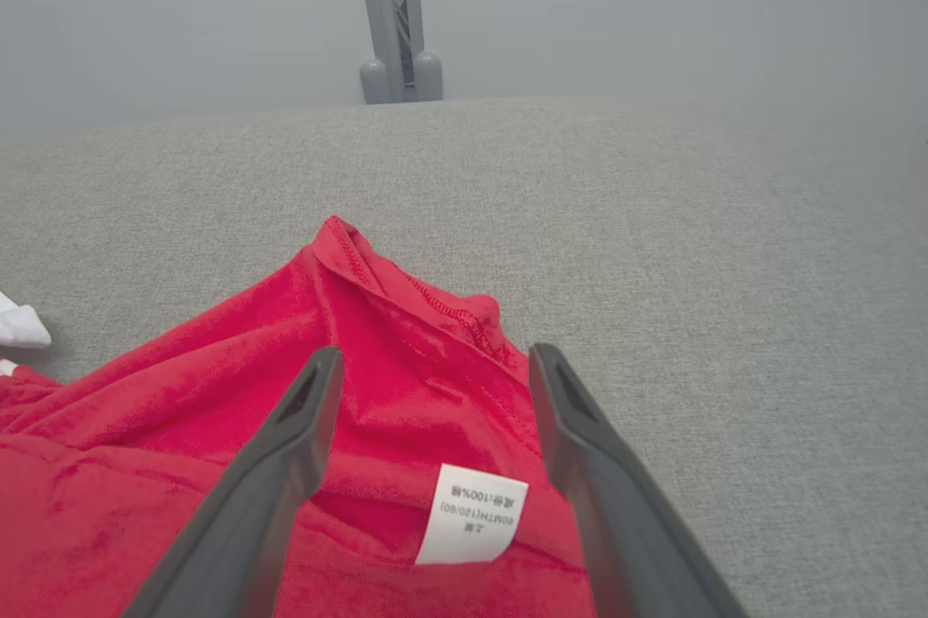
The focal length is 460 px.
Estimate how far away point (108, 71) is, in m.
0.63
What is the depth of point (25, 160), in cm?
34.2
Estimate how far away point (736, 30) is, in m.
0.60
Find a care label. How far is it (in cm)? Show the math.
Pixel: (472, 512)
Opposite edges: (431, 513), (514, 535)
Apparent size = sqrt((514 - 431)**2 + (535 - 513)**2) = 86 px
Physical size ~ 2.6 cm
Distance = focal length * physical size / apparent size = 460 * 2.6 / 86 = 13.9 cm
